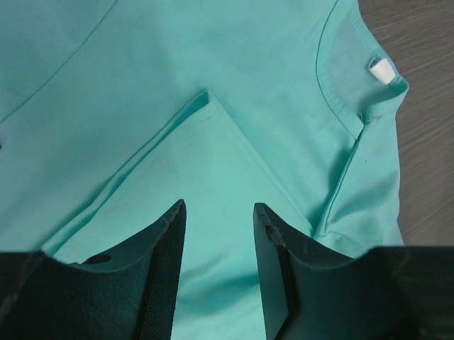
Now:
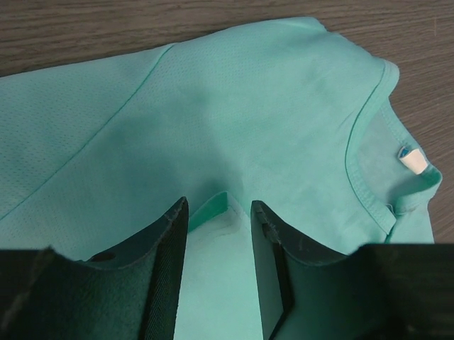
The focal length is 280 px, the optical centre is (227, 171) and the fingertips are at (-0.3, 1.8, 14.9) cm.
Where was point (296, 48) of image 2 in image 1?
out of view
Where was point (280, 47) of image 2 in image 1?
out of view
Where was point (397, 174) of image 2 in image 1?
[367, 85]
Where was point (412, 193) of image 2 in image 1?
[380, 101]
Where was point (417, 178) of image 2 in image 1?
[385, 87]
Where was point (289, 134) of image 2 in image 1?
[262, 40]
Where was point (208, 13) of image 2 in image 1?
out of view
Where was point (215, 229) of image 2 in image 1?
[198, 123]
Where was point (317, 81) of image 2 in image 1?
out of view
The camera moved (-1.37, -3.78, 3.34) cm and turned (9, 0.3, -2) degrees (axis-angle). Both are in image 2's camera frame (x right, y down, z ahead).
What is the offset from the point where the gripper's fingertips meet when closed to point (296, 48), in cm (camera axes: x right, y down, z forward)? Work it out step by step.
Match in image 1: out of view, so can't triangulate
Depth by eye ≈ 16.1 cm
Right of the camera = (x - centre x) × depth / focal length = (296 - 227) × 16.1 / 280 = 4.0 cm
Down from the camera = (y - centre y) × depth / focal length = (48 - 171) × 16.1 / 280 = -7.1 cm
Offset = (right, down, depth) - fingertips = (4.0, -7.1, 16.1) - (-0.3, 1.8, 14.9) = (4.3, -8.9, 1.2) cm
Between the fingers? no
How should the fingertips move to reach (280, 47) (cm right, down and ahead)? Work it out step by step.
Match in image 1: out of view, so can't triangulate
Depth by eye ≈ 16.0 cm
Right of the camera = (x - centre x) × depth / focal length = (280 - 227) × 16.0 / 280 = 3.0 cm
Down from the camera = (y - centre y) × depth / focal length = (47 - 171) × 16.0 / 280 = -7.1 cm
Offset = (right, down, depth) - fingertips = (3.0, -7.1, 16.0) - (-0.3, 1.8, 14.9) = (3.3, -8.9, 1.1) cm
Between the fingers? no
